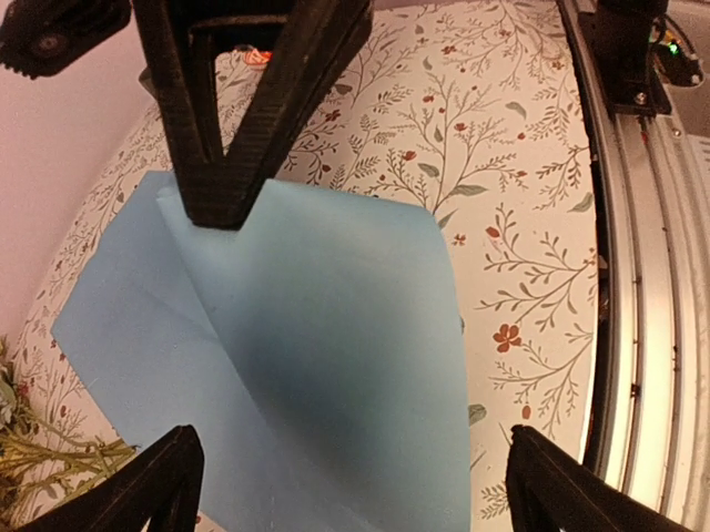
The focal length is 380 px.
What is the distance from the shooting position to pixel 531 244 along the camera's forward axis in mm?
246

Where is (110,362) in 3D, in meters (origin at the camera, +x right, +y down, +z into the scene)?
(-0.250, 0.106, 0.328)

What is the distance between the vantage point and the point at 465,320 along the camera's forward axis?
23.8 centimetres

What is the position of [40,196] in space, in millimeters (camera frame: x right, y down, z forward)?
(-511, -106, 470)

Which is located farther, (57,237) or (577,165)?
(57,237)

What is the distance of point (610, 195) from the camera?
239 mm

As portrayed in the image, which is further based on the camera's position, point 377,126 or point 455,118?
point 377,126

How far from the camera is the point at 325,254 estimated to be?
0.305 ft

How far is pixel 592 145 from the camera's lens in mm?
267

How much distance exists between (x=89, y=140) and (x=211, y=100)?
25.26 inches

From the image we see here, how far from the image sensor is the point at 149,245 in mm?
391

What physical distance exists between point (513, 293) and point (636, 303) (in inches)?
3.47

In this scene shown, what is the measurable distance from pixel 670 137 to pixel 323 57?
0.33 metres

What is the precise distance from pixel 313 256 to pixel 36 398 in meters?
0.51

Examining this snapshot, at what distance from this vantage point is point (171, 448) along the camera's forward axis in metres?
0.08

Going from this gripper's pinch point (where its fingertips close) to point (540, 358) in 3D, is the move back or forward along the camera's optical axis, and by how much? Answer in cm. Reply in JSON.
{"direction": "forward", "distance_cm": 11.5}

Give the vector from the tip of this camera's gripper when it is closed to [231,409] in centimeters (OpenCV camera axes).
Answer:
(-9.1, 6.0, 16.7)

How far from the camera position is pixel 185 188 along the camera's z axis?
8.9cm

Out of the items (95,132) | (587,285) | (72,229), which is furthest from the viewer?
(95,132)

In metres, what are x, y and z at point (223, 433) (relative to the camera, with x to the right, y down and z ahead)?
(-0.096, 0.130, 0.252)

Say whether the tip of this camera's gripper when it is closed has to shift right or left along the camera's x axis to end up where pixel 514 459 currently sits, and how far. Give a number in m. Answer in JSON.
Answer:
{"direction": "right", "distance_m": 0.044}

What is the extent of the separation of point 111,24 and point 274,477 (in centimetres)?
26.8

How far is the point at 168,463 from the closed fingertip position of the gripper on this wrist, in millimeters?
48

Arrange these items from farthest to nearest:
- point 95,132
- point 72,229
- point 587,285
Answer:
point 95,132 > point 72,229 > point 587,285

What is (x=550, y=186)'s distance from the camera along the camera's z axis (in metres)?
0.26

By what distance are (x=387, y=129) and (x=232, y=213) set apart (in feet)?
0.96
